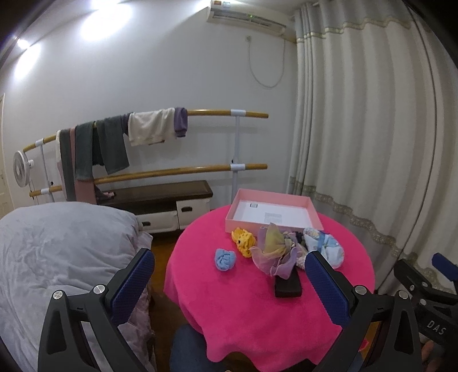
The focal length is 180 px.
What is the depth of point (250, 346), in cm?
21.7
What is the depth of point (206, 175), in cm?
192.3
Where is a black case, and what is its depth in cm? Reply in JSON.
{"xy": [288, 285], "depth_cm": 32.3}
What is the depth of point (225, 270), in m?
0.374
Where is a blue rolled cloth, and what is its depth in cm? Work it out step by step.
Location: (225, 259)
Opposite edges: (214, 258), (235, 262)
Span in the image = sqrt((235 - 214)^2 + (262 - 258)^2) = 21 px
Real span: about 4.9 cm
Depth = focal length * real span / span in the image = 180 * 4.9 / 21 = 42.0 cm
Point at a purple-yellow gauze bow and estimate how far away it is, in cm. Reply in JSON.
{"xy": [273, 252], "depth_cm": 34.8}
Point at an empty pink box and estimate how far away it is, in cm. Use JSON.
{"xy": [272, 212], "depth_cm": 65.3}
